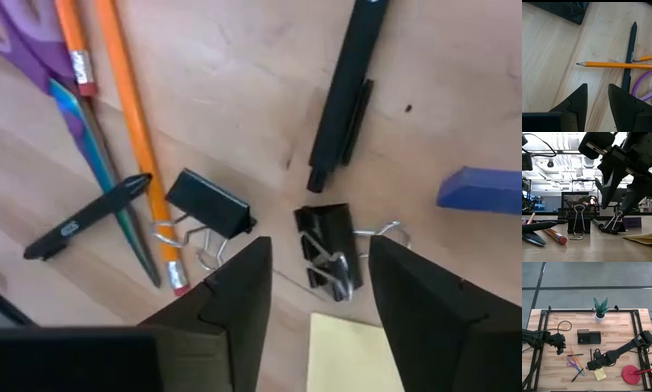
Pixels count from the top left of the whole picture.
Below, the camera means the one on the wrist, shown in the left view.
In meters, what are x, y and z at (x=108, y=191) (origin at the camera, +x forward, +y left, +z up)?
(0.178, 0.073, 0.002)

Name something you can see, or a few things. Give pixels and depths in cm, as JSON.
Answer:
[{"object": "small black binder clip", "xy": [326, 250], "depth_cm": 12.4}, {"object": "black pen", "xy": [345, 88], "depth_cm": 11.0}]

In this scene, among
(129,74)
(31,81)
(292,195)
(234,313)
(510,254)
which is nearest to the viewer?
(234,313)

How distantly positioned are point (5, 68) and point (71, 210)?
8.6 centimetres

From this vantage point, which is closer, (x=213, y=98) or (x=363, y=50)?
(x=363, y=50)

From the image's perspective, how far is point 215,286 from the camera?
0.239ft

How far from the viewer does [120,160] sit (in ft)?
0.597

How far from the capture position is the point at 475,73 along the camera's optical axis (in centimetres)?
9.6

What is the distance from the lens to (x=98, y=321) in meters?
0.235

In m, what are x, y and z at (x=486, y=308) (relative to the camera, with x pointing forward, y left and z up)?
(0.059, -0.040, -0.020)

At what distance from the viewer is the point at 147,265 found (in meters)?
0.189

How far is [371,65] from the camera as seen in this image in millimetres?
110

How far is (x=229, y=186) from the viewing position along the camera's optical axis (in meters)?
0.152

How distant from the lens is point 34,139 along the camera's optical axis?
21.5 cm

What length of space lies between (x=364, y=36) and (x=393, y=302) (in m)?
0.076

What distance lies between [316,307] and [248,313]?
8.0cm

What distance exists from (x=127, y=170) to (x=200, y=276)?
0.208ft

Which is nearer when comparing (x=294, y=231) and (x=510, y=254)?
(x=510, y=254)
